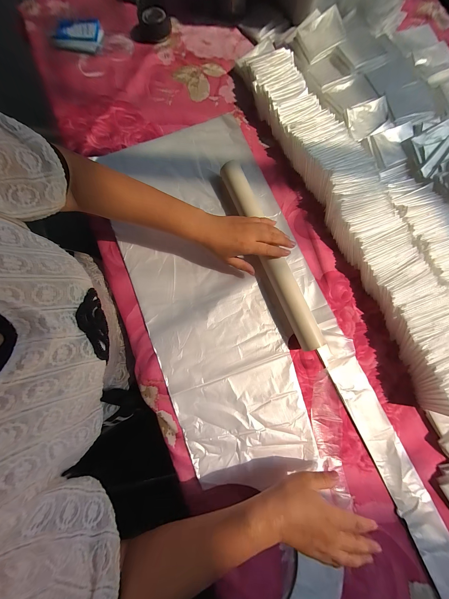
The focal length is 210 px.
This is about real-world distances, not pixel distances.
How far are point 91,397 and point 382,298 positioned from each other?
1.507 ft

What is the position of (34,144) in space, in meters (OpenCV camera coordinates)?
(-0.206, -0.169, 0.229)

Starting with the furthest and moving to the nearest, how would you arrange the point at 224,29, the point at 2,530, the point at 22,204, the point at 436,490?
the point at 224,29 > the point at 436,490 > the point at 22,204 > the point at 2,530

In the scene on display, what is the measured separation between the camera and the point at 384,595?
302 millimetres

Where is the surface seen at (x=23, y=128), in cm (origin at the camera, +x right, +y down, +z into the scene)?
(-21.4, -18.2, 22.4)

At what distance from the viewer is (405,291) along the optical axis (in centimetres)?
34.0

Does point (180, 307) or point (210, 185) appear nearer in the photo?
point (180, 307)

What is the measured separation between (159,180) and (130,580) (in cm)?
59.2

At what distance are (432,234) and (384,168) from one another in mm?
140

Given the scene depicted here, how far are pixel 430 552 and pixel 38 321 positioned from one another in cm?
60.7

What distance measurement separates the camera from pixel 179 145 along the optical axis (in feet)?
1.391

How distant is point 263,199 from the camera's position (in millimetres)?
409

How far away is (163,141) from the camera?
16.61 inches

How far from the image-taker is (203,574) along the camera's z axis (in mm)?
239

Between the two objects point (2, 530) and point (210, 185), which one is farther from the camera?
point (210, 185)

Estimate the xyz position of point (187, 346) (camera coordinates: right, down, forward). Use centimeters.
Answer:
(-6.4, 8.2, 36.5)

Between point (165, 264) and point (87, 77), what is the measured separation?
1.425ft

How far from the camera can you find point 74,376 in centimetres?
23.4

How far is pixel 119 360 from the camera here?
15.50 inches

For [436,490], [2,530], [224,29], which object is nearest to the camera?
[2,530]

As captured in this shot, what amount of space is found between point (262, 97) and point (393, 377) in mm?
575

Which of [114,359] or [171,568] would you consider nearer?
[171,568]

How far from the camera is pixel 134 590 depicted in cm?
23.3
